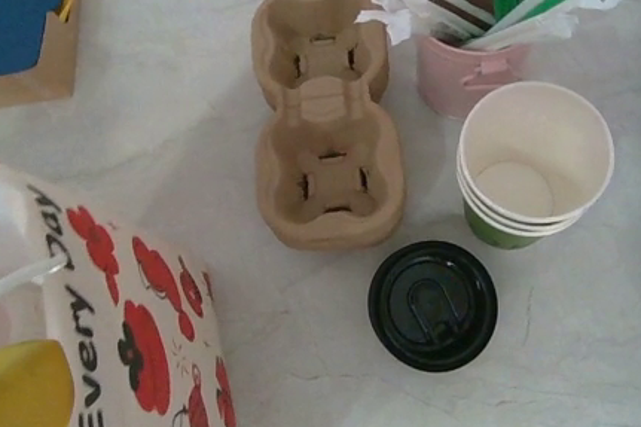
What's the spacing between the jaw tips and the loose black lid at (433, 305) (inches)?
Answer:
about 13.8 inches
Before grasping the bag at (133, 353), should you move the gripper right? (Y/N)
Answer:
N
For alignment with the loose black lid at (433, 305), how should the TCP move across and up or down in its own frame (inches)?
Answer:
right: 2.3 inches / down: 8.7 inches
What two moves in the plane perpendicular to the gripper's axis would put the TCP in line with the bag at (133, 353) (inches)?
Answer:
left: 4.0 inches / down: 5.2 inches
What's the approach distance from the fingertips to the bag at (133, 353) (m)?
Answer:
about 0.131 metres
